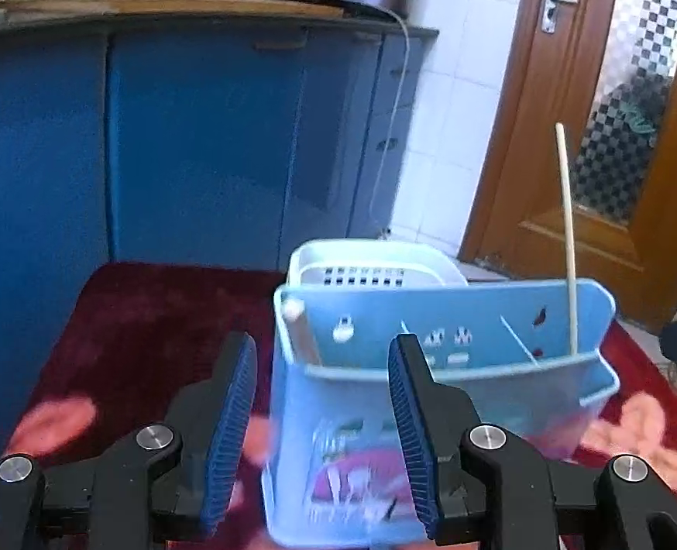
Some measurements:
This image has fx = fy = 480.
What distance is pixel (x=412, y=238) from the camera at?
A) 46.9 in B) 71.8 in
B
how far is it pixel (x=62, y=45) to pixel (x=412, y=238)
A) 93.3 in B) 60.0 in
B
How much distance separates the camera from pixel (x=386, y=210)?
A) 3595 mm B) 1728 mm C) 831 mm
B
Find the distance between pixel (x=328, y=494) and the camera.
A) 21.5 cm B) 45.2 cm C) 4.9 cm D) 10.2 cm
A
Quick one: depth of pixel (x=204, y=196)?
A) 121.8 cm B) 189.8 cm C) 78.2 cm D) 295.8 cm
C
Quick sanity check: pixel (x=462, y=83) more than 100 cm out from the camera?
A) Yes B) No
A
